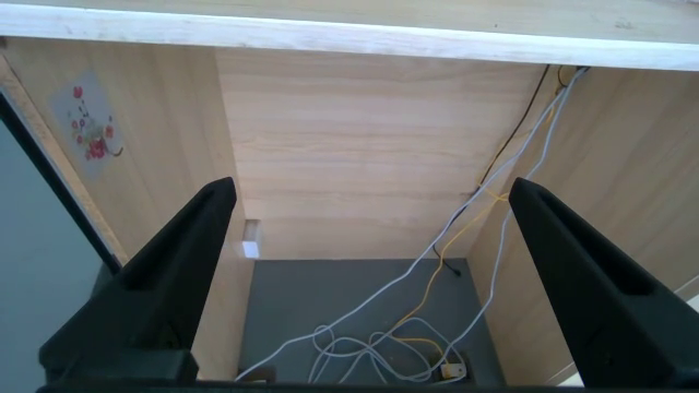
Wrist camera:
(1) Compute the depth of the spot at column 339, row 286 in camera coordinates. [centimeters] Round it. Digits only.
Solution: 116
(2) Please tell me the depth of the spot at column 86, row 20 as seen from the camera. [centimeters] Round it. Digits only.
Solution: 19
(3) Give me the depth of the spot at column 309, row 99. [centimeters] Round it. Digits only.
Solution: 80
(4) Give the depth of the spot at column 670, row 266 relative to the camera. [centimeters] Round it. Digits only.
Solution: 58
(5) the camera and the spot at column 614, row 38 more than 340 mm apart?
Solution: no
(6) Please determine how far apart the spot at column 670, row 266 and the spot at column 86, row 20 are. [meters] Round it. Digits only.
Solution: 0.77
